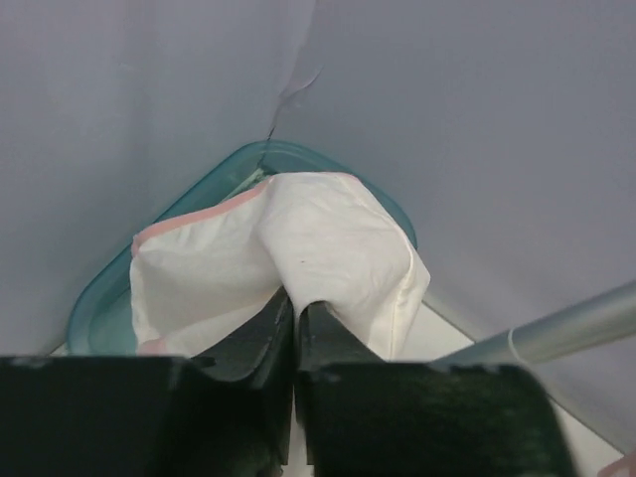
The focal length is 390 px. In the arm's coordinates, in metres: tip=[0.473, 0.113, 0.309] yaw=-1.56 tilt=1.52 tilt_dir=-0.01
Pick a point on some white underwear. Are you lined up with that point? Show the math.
White underwear: at (328, 238)
Going straight down, the gripper lands at: (302, 287)
Error right in the image ≈ 0.004 m
Error up in the image ≈ 0.013 m
Image right, in the arm's axes = (cos(yaw), sin(yaw)) = (cos(-1.56), sin(-1.56)) = (0.011, -1.000)
Image up, in the arm's axes = (-sin(yaw), cos(yaw)) = (1.000, 0.011)
Move = error right × image right + error up × image up = 0.004 × (0.011, -1.000) + 0.013 × (1.000, 0.011) = (0.013, -0.004) m
Goal = tip + move = (0.473, 0.113) + (0.013, -0.004) = (0.486, 0.109) m
Distance to move = √(0.013² + (-0.004)²) = 0.014 m
Lined up (within 0.02 m)? 0.014 < 0.02, so yes
